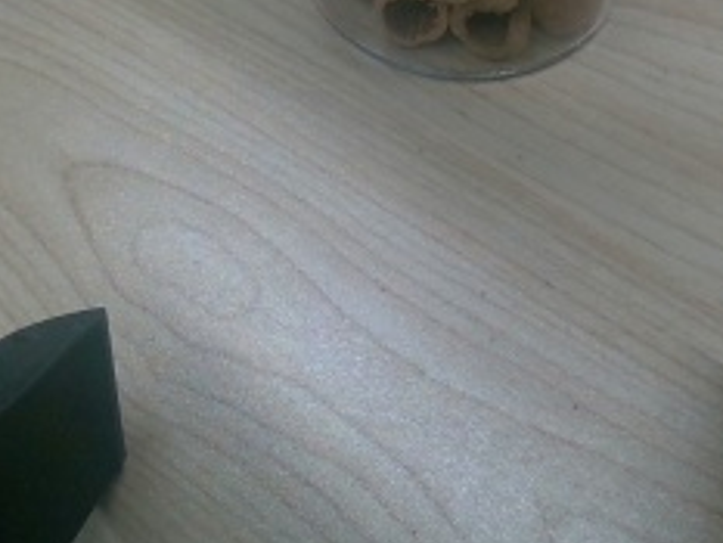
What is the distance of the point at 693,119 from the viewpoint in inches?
5.38

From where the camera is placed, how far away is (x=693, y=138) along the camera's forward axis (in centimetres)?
13.4

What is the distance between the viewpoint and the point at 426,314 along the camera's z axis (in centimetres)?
11.9

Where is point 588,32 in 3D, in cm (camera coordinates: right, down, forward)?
(5.0, -5.3, 14.9)

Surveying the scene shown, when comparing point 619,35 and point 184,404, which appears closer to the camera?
point 184,404

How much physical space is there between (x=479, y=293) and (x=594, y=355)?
0.02 meters

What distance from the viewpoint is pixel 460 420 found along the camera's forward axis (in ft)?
0.36

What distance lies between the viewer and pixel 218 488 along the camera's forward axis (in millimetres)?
106

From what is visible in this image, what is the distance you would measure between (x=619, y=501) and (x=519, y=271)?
42 mm

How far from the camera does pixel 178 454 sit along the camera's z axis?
0.11 m

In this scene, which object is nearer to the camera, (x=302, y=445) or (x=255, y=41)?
(x=302, y=445)

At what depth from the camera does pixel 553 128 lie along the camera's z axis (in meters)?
0.14

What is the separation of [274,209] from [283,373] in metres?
0.03

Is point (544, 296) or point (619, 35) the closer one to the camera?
point (544, 296)

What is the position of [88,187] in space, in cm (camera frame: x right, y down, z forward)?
(-5.4, -1.7, 13.6)

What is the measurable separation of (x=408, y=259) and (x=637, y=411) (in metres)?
0.05

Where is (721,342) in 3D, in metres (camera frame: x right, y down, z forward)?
(0.062, 0.012, 0.113)

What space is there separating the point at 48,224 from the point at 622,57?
4.87 inches

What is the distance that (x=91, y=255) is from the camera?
128 mm

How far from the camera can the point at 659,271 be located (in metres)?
0.12

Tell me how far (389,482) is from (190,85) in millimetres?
94
